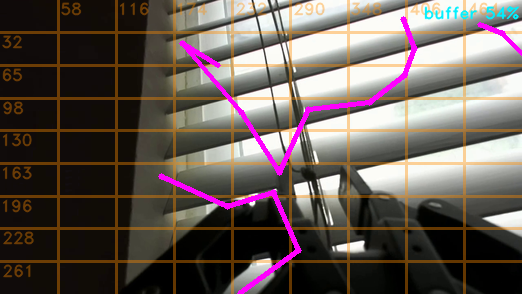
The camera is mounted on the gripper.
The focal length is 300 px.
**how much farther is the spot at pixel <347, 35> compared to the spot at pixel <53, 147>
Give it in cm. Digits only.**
5.0

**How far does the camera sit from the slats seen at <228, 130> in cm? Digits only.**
24.2

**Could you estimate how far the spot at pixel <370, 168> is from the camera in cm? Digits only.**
21.0

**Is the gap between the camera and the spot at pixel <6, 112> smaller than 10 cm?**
No

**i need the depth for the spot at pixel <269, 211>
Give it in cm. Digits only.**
12.3

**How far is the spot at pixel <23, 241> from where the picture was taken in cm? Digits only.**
18.4

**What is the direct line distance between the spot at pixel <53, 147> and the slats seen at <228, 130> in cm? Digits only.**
12.5

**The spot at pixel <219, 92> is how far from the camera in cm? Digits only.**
25.8

